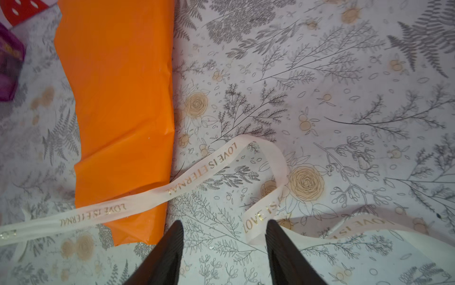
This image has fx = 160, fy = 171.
Q: Compared with the spot now at the image centre, does the cream printed ribbon near <108, 211> slip out of the picture earlier or later when the camera turns right? Return JSON.
A: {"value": "earlier"}
Q: Suppose the cream printed ribbon near <108, 211> is slid to the left in the camera's view while the gripper stays still. Relative to the gripper, is the cream printed ribbon near <108, 211> moving toward it or away from it? Return JSON.
A: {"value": "away from it"}
